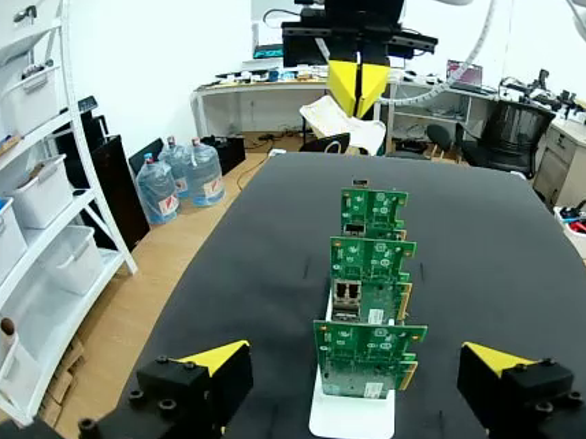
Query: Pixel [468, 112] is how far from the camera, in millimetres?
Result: approximately 2148 millimetres
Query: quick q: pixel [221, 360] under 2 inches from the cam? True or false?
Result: false
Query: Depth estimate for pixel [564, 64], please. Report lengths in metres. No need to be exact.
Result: approximately 1.68 metres
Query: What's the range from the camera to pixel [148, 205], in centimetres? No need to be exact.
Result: approximately 188 centimetres
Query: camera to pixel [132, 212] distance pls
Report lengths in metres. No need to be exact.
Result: approximately 1.71 metres
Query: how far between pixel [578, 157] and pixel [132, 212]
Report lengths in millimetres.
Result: approximately 2929 millimetres
